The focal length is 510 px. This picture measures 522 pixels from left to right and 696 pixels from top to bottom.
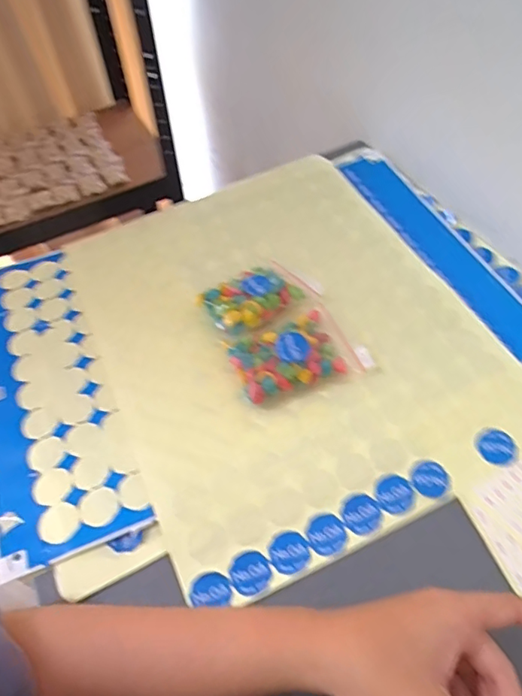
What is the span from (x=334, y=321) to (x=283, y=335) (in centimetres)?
6.4

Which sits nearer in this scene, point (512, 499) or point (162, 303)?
point (512, 499)

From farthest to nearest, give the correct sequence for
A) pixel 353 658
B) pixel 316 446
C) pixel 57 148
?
pixel 57 148 > pixel 316 446 > pixel 353 658

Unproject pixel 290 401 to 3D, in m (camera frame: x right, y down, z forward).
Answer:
(0.025, 0.045, 0.428)

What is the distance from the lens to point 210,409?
0.427m

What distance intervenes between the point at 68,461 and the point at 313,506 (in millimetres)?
196

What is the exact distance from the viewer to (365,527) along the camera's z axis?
1.215ft

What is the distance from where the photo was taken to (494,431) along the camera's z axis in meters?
0.403

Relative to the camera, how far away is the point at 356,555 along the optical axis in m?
0.359

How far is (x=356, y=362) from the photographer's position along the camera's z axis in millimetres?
443

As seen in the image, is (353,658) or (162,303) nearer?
(353,658)

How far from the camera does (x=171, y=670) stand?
0.858ft

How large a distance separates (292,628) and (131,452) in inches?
7.80

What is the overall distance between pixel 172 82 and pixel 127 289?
964 mm

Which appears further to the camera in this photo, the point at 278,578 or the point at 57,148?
the point at 57,148

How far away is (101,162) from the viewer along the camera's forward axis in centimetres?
101.2

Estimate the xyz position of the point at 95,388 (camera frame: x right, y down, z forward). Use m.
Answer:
(-0.144, 0.035, 0.445)

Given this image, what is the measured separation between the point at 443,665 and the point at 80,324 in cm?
39.7

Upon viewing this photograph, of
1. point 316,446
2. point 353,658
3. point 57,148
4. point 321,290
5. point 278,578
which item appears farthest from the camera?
point 57,148

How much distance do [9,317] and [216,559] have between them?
12.08 inches

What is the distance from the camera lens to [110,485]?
1.289 feet

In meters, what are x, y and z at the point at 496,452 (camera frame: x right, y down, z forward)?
(0.181, 0.081, 0.396)

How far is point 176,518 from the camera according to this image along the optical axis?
377mm
